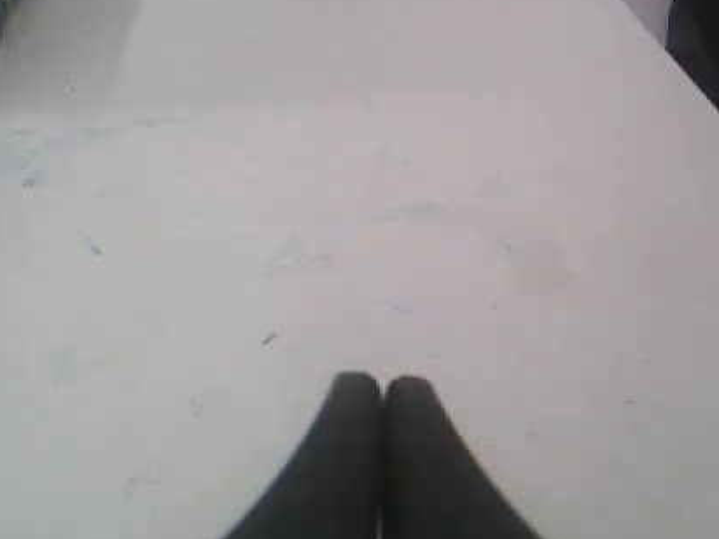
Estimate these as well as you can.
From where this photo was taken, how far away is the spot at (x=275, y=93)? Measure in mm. about 499 millimeters
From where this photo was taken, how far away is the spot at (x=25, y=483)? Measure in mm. about 300 millimeters
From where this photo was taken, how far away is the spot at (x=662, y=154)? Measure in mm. about 449 millimeters
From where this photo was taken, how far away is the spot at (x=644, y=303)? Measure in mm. about 362 millimeters
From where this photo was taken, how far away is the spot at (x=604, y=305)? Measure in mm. about 361 millimeters
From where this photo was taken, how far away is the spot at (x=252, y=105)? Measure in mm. about 488 millimeters
